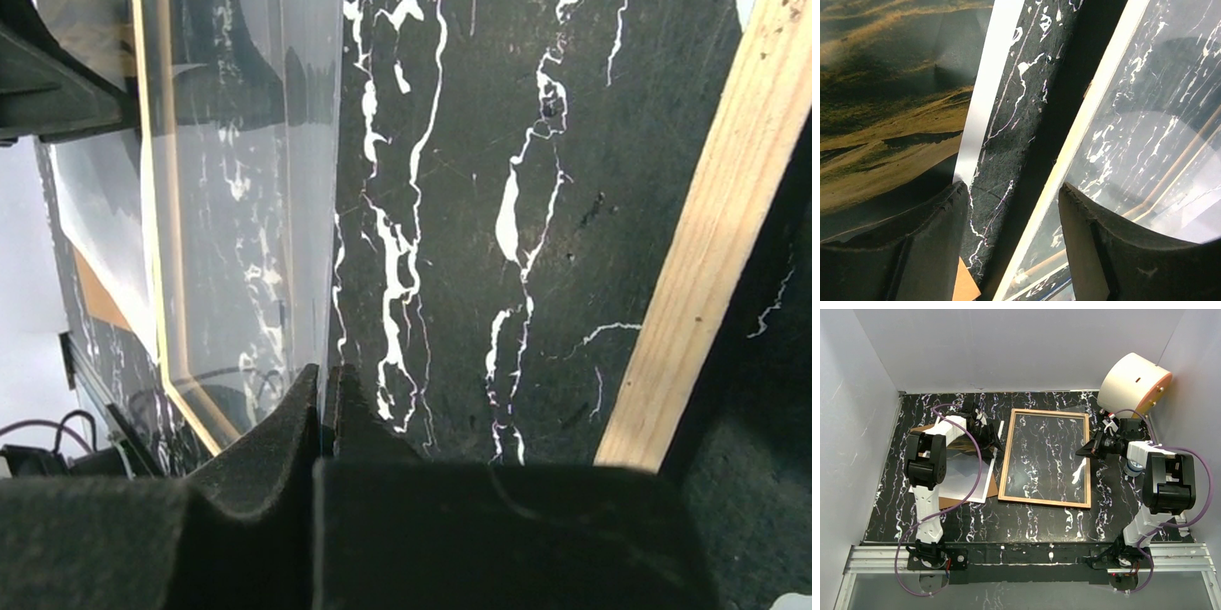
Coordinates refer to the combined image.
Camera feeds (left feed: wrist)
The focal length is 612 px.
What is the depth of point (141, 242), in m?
0.470
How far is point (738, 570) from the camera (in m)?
0.150
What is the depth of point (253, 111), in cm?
29.4
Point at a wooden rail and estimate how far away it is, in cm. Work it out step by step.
Position in the image: (734, 202)
Edge pixels: (689, 194), (762, 224)
Apparent size = sqrt((762 - 689)^2 + (224 - 194)^2) = 79 px
Actual size ≈ 1.4 cm
Distance = focal length * actual size / apparent size = 612 * 1.4 / 79 = 10.8 cm
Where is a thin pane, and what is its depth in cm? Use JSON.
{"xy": [241, 173], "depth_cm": 31.9}
